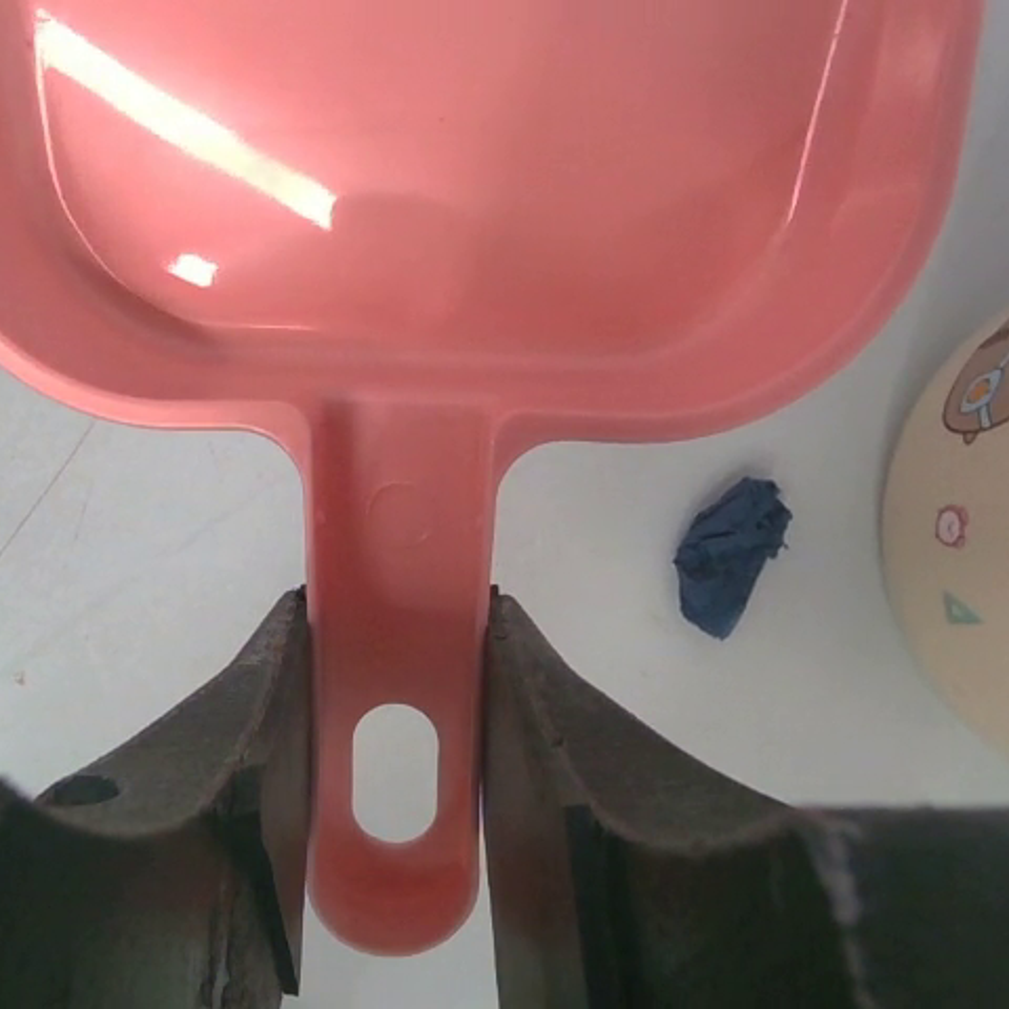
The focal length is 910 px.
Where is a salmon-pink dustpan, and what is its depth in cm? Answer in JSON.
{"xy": [425, 236], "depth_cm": 14.1}
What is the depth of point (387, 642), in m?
0.128
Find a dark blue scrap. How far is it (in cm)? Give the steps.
Location: (734, 541)
Endpoints: (687, 618), (769, 481)
Size in the image = √((769 - 687)² + (618 - 481)²) = 160 px
Real size ≈ 6.3 cm
Depth = focal length × real size / size in the image = 910 × 6.3 / 160 = 35.8 cm
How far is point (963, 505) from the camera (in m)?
0.310
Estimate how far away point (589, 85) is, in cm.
13.6
